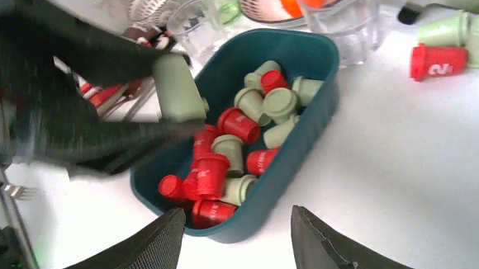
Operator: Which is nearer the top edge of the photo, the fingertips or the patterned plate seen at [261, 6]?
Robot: the patterned plate seen at [261, 6]
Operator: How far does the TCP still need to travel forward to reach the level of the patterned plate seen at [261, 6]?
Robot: 17.2 in
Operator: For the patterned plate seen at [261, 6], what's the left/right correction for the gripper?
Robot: 1.7 in right
